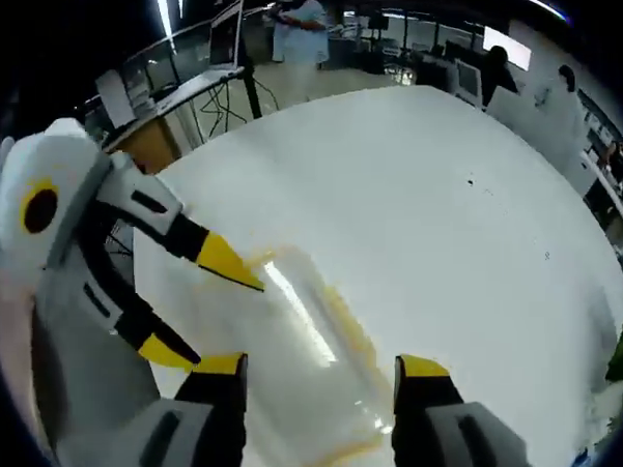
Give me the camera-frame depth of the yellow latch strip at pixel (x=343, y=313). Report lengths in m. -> 0.217 metres
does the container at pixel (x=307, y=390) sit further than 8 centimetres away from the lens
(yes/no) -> Yes
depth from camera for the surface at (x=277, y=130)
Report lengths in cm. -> 47.1 centimetres
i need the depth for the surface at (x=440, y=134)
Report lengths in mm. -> 430 millimetres
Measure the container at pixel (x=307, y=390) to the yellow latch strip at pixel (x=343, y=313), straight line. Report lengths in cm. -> 9.1 centimetres
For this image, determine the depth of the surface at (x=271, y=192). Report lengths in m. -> 0.339 metres
